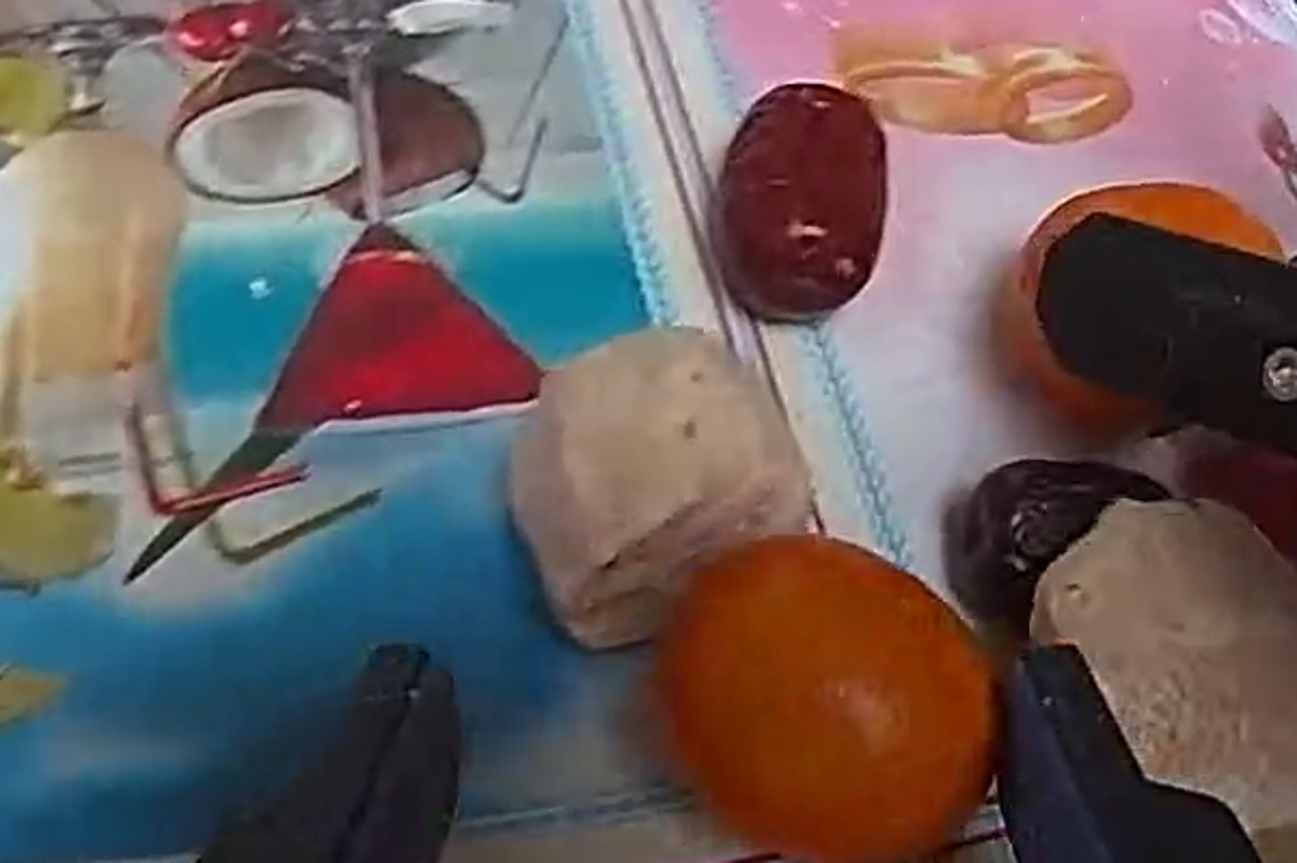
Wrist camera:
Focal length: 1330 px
Suppose a laser rangefinder on the camera measures both. Which reflection returns later, the red date or the small orange fruit at <829, 702>? Answer: the red date
If the gripper traveled in a straight line from the camera to each object, which trip would be shorter, the small orange fruit at <829, 702> or the red date? Answer: the small orange fruit
